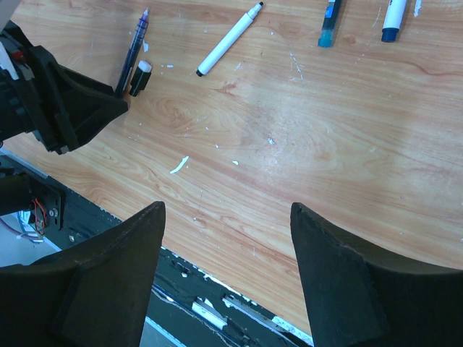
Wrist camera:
If x increases rightward in the image, is the image x of the white pen at pixel [247, 19] minus the image x of the black cap at pixel [389, 32] negative or positive?
Negative.
Turn this picture through a full turn: is the black cap at pixel [389, 32] then on the left or right of it?
Right.
